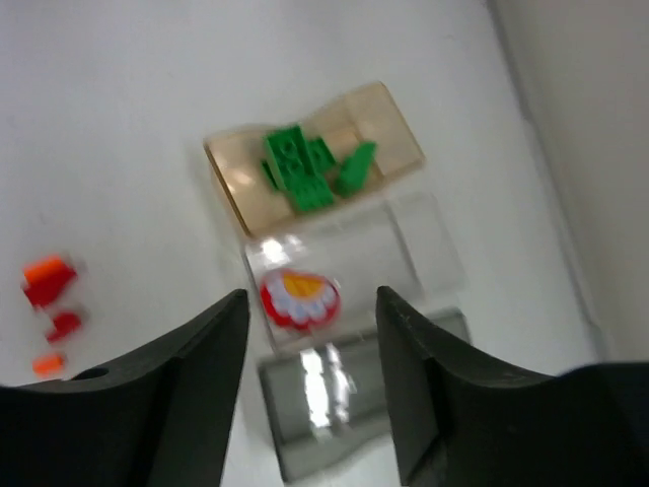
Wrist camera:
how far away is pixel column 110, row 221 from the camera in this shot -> Somewhere near 31.8 centimeters.
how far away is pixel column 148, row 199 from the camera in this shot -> Somewhere near 32.9 centimeters.
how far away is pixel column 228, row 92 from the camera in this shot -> Somewhere near 36.8 centimeters.
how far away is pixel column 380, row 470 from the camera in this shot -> Somewhere near 32.8 centimeters.
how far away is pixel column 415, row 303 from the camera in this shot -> Somewhere near 36.9 centimeters.
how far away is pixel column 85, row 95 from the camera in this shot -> Somewhere near 33.4 centimeters.
